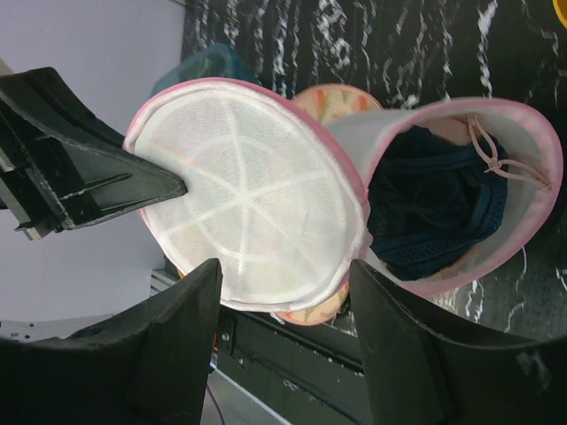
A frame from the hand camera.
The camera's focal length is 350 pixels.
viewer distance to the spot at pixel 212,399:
673 mm
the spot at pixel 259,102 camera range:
171 mm
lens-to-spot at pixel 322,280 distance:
207 mm
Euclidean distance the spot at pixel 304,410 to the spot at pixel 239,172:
416 mm
